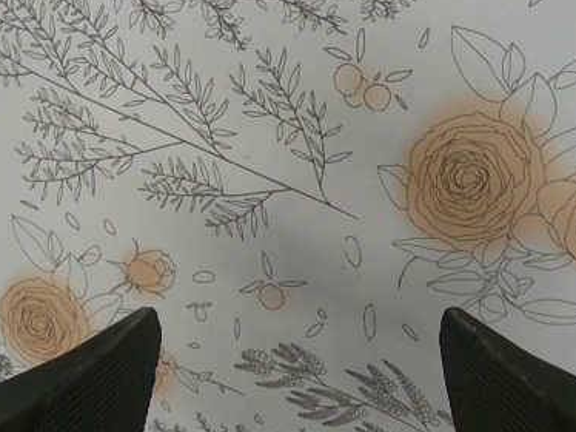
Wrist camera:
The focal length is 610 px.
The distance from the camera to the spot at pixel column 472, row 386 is 4.7 in.
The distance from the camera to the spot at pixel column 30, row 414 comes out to 3.3 in.
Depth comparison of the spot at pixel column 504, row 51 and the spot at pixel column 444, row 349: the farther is the spot at pixel column 504, row 51.
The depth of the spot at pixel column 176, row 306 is 8.7 in.
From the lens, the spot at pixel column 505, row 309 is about 7.4 in away.
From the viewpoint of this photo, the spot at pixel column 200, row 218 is 8.3 in away.
